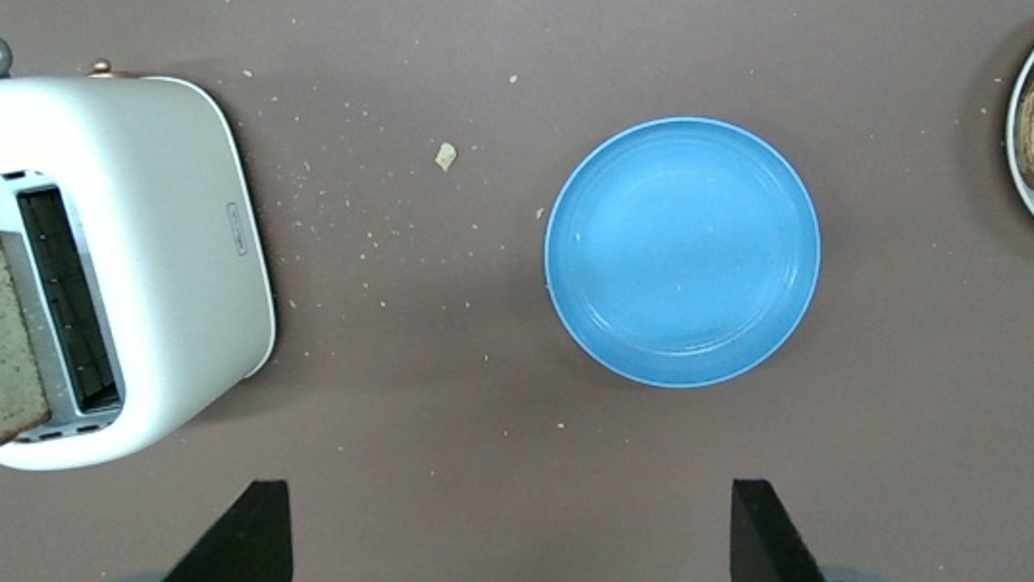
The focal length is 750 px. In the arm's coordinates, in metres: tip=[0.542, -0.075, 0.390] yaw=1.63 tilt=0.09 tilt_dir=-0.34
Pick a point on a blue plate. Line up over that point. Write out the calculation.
Blue plate: at (684, 232)
Where the gripper would land: (565, 207)
Error right in the picture ≈ 0.087 m
Error up in the picture ≈ -0.020 m
Picture right, in the arm's axes = (cos(yaw), sin(yaw)) = (cos(1.63), sin(1.63)) = (-0.059, 0.998)
Picture up, in the arm's axes = (-sin(yaw), cos(yaw)) = (-0.998, -0.059)
Move = error right · picture right + error up · picture up = 0.087 · (-0.059, 0.998) + (-0.020) · (-0.998, -0.059) = (0.015, 0.088) m
Goal = tip + move = (0.542, -0.075) + (0.015, 0.088) = (0.557, 0.013) m
Distance to move = √(0.015² + 0.088²) = 0.089 m
Lined up already (within 0.02 m)? 0.089 ≥ 0.02, so no
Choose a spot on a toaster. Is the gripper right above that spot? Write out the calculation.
Toaster: at (106, 176)
Where the gripper would land: (565, 207)
Error right in the picture ≈ -0.243 m
Error up in the picture ≈ 0.044 m
Picture right, in the arm's axes = (cos(yaw), sin(yaw)) = (cos(1.63), sin(1.63)) = (-0.059, 0.998)
Picture up, in the arm's axes = (-sin(yaw), cos(yaw)) = (-0.998, -0.059)
Move = error right · picture right + error up · picture up = -0.243 · (-0.059, 0.998) + 0.044 · (-0.998, -0.059) = (-0.030, -0.245) m
Goal = tip + move = (0.542, -0.075) + (-0.030, -0.245) = (0.512, -0.320) m
Distance to move = √((-0.030)² + (-0.245)²) = 0.247 m
Lined up (within 0.02 m)? 0.247 ≥ 0.02, so no
